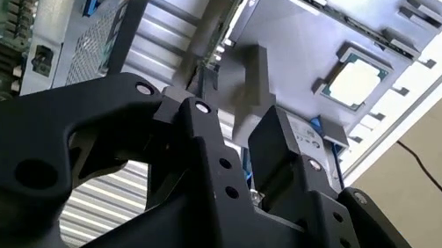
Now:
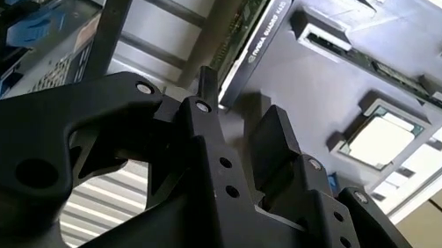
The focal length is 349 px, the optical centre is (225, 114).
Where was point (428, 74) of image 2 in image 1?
[389, 28]
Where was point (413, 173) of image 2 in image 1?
[384, 117]
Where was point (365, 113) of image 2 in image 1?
[340, 59]
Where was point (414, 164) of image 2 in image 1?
[383, 108]
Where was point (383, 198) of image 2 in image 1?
[360, 140]
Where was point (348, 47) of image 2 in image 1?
[324, 3]
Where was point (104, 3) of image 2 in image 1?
out of view
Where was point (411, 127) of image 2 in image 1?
[377, 71]
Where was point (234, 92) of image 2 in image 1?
[238, 30]
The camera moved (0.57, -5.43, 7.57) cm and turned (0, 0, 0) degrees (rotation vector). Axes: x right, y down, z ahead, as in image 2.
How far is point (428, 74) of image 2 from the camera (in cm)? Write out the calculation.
Same point in image 1: (389, 28)
Lens distortion: small
Without the rotation = (389, 28) rotated by (0, 0, 0) degrees = (389, 28)
Shift in y = 28 - 74 = -46 px
Pixels from centre = 28 - 114 = -86 px
Depth = (focal length * move down - pixels from centre * move ahead) / shift = (349 * (-5.43) - (-86) * 7.57) / (-46) = (-1895.07 - (-651.02)) / (-46) = -1244.05 / (-46) = 27.0 cm
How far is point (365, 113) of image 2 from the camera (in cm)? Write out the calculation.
Same point in image 1: (340, 59)
Lens distortion: small
Without the rotation = (340, 59) rotated by (0, 0, 0) degrees = (340, 59)
Shift in y = 59 - 113 = -54 px
Pixels from centre = 59 - 114 = -55 px
Depth = (focal length * move down - pixels from centre * move ahead) / shift = (349 * (-5.43) - (-55) * 7.57) / (-54) = (-1895.07 - (-416.35)) / (-54) = -1478.72 / (-54) = 27.4 cm
